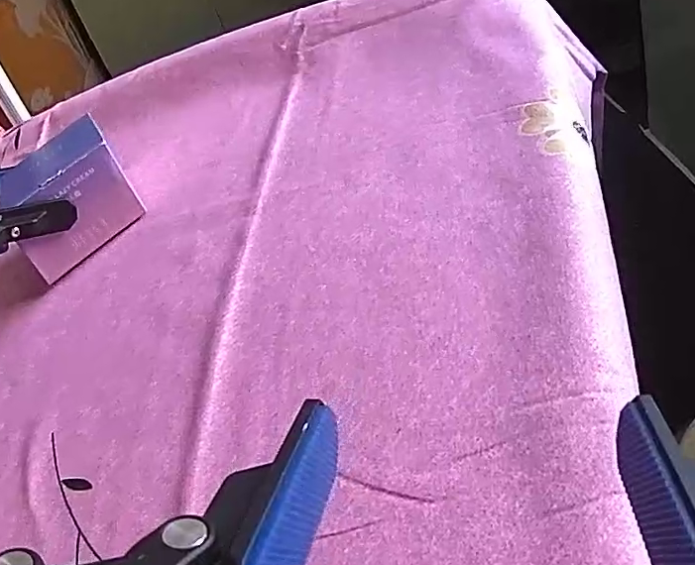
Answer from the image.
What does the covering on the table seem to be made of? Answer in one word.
Fabric
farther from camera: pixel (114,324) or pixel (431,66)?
pixel (431,66)
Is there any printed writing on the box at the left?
Yes, there is printed writing on the box.
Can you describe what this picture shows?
A gripper with blue-padded jaws is open over a table covered in a pink cloth, while a small blue-and-pink box sits at the left with a black gripper-like part against it.
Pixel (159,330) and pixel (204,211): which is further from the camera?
pixel (204,211)
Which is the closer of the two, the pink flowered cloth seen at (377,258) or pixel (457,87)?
pink flowered cloth seen at (377,258)
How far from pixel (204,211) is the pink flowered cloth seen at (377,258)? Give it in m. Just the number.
0.123
